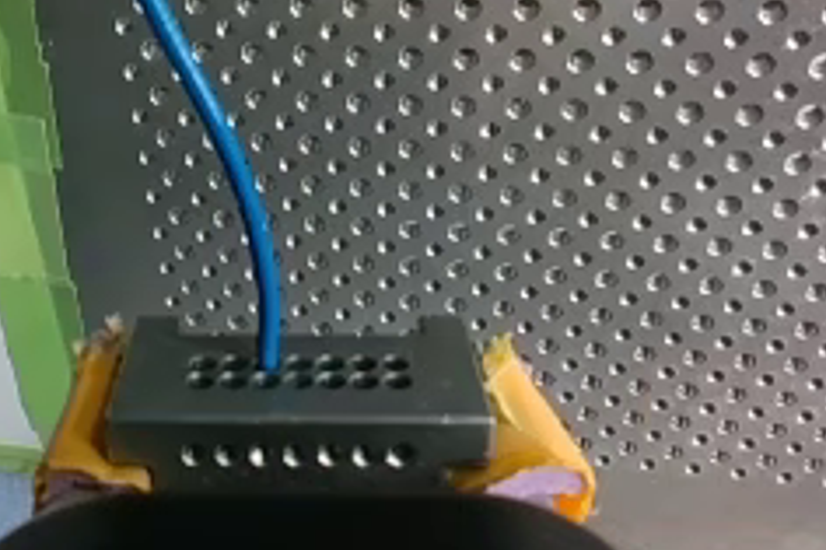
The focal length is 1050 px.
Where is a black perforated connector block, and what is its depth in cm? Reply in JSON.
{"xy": [369, 418], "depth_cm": 11.0}
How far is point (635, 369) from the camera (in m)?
0.46
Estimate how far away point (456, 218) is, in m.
0.43
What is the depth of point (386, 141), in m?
0.41
